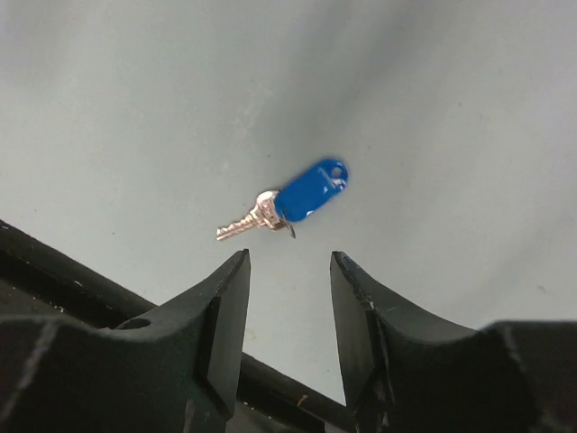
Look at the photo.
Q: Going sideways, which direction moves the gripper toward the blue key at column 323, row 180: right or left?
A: Right
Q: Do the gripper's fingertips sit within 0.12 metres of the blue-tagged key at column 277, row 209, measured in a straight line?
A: Yes
